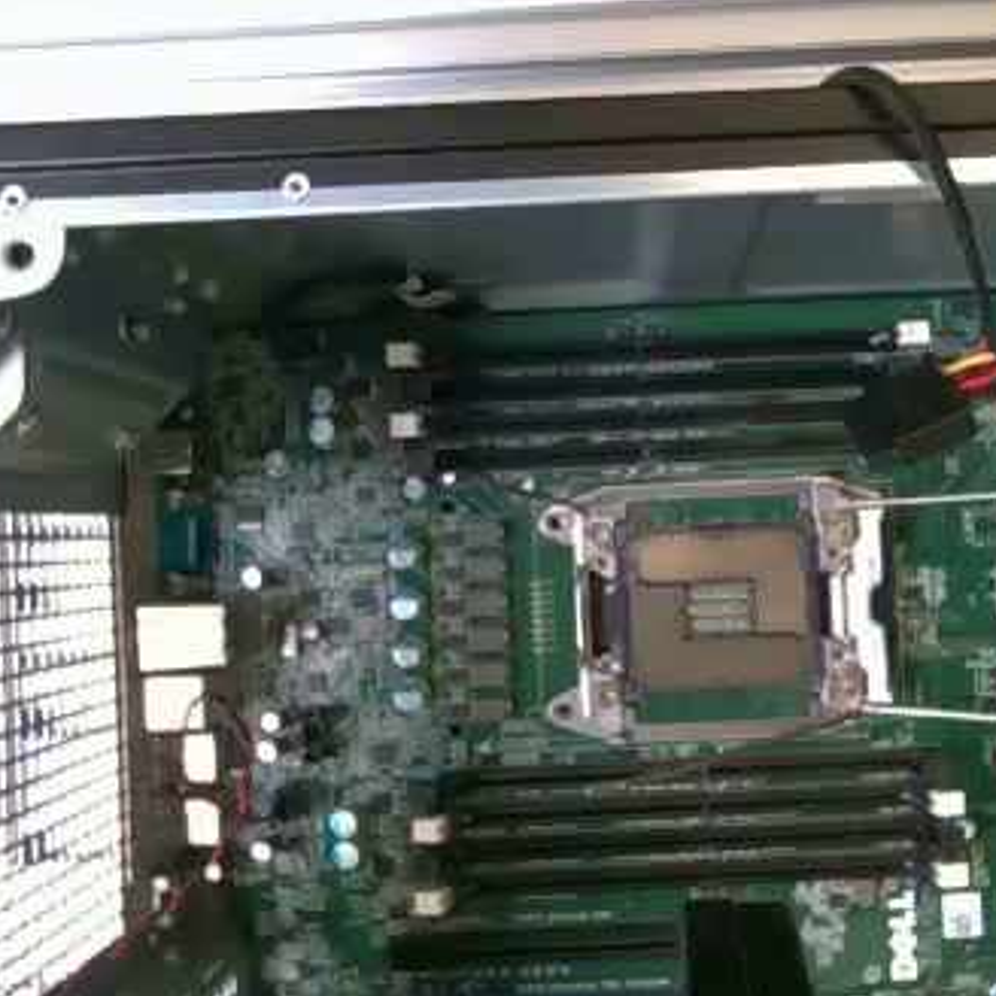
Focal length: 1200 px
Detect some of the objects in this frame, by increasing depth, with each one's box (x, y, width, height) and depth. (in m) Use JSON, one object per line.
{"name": "black cable connector", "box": [844, 358, 128, 101], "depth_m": 0.224}
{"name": "white plastic connector", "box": [410, 814, 42, 33], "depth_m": 0.338}
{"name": "black RAM slot", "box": [389, 920, 288, 52], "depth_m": 0.351}
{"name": "black RAM slot", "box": [462, 844, 461, 49], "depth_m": 0.354}
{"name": "black RAM slot", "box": [446, 774, 468, 46], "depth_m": 0.355}
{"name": "black RAM slot", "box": [446, 808, 483, 60], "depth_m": 0.355}
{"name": "black RAM slot", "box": [449, 744, 489, 46], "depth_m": 0.356}
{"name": "black RAM slot", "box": [434, 364, 431, 43], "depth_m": 0.360}
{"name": "black RAM slot", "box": [459, 328, 431, 42], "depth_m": 0.360}
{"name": "black RAM slot", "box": [434, 398, 410, 45], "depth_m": 0.360}
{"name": "black RAM slot", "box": [434, 431, 419, 43], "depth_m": 0.360}

